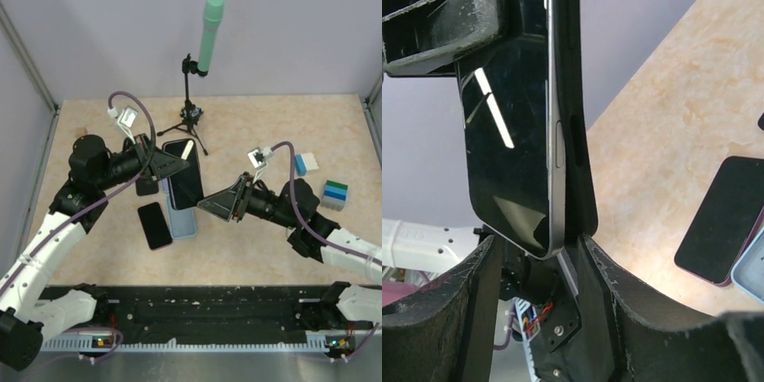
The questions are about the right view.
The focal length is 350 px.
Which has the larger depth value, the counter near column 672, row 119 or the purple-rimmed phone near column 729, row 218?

counter

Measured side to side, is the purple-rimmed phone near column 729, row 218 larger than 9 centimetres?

no

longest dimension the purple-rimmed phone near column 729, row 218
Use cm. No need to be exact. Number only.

15

